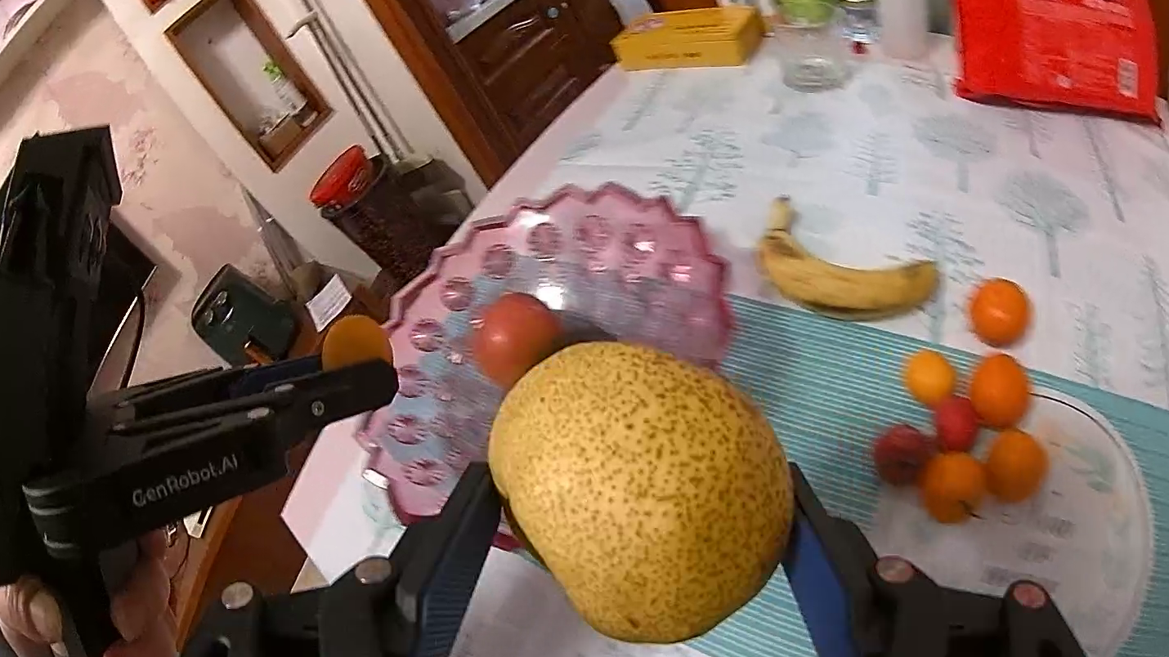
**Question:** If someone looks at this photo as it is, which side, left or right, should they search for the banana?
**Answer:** right

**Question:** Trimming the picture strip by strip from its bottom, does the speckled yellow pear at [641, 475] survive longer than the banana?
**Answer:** no

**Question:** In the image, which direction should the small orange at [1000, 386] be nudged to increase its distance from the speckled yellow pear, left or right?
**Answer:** right

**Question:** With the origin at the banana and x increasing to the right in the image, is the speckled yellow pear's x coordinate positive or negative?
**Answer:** negative

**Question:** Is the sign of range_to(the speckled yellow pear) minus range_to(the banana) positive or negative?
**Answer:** negative

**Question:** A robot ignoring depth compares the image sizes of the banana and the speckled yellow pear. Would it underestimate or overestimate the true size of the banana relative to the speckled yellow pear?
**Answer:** underestimate

